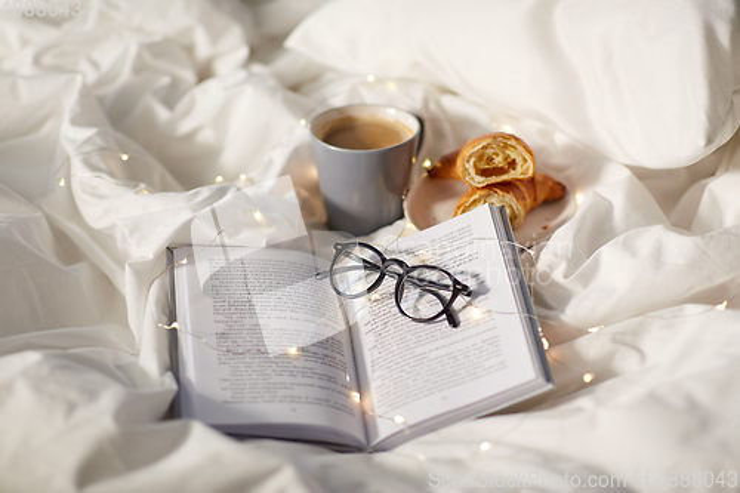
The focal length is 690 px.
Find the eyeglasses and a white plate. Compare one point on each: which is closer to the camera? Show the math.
Eyeglasses: pixel (409, 282), depth ≈ 59.8 cm
White plate: pixel (449, 191), depth ≈ 73.0 cm
Compare the depths: 59.8 < 73.0
Closer: eyeglasses
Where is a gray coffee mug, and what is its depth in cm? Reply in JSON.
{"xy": [364, 169], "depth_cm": 67.1}
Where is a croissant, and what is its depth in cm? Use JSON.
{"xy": [514, 196], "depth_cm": 64.7}
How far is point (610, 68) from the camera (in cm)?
64.5
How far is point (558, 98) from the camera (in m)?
0.681
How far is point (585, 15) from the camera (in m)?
0.660
